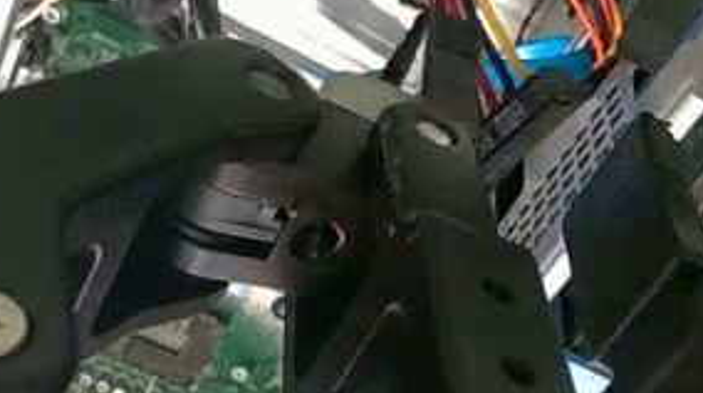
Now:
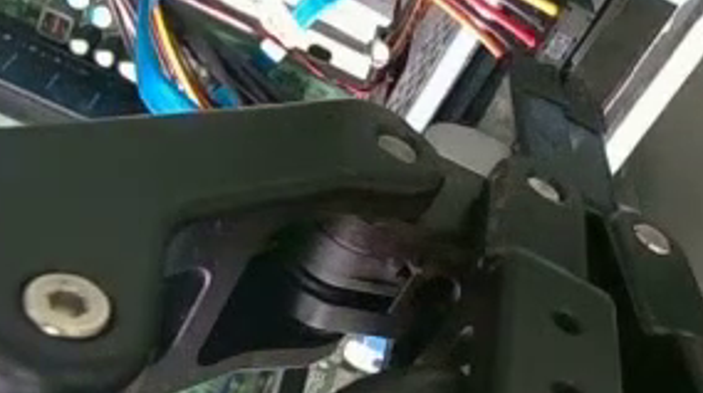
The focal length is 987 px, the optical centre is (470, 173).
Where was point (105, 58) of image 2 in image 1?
hidden
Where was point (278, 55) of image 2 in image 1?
hidden
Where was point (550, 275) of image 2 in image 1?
on the gripper
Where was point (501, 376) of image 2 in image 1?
on the gripper
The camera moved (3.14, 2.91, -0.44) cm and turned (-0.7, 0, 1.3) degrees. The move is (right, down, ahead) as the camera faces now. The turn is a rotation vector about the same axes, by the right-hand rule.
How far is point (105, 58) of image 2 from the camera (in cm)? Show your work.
In image 1: hidden, so can't triangulate
Depth ≈ 33.9 cm
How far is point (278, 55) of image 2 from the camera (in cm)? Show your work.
In image 1: hidden, so can't triangulate
Depth ≈ 30.0 cm
